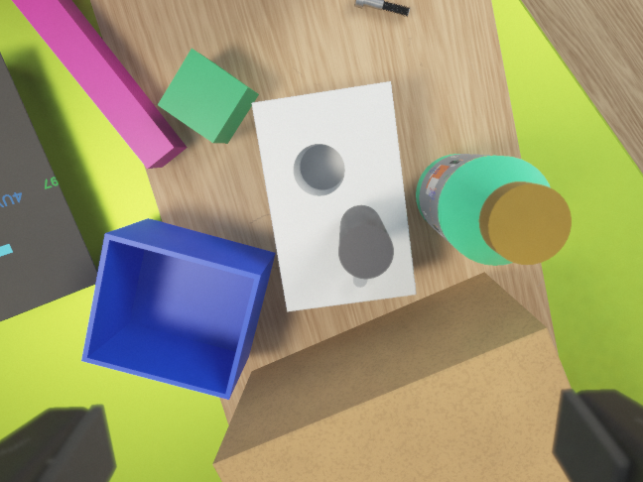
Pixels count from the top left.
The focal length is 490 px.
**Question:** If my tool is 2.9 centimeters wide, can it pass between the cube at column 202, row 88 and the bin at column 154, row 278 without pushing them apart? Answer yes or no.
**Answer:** Yes.

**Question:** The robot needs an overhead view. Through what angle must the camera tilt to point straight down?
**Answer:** Approx. 11 deg.

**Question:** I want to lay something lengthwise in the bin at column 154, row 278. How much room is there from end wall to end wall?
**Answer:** Approx. 7.7 centimeters.

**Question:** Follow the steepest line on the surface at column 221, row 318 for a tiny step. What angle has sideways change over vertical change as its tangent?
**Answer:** Approx. 90 deg.

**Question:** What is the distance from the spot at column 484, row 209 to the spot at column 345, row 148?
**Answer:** Approx. 8.8 centimeters.

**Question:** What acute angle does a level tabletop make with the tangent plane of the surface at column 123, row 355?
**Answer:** Approx. 90 deg.

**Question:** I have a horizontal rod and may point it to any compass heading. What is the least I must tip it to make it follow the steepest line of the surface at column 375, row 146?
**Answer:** Approx. 0 deg.

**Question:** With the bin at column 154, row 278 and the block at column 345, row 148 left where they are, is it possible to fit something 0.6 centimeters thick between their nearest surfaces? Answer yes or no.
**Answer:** Yes.

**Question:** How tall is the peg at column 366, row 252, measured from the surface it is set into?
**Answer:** Approx. 6.6 centimeters.

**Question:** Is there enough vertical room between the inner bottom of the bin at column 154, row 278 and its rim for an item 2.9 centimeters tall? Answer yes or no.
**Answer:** Yes.

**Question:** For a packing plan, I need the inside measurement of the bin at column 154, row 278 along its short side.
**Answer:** Approx. 6.7 centimeters.

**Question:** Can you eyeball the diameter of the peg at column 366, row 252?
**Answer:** Approx. 2.2 centimeters.

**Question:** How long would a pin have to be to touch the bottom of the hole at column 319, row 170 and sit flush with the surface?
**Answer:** Approx. 3.9 centimeters.

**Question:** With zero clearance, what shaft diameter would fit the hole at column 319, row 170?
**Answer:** Approx. 2.7 centimeters.

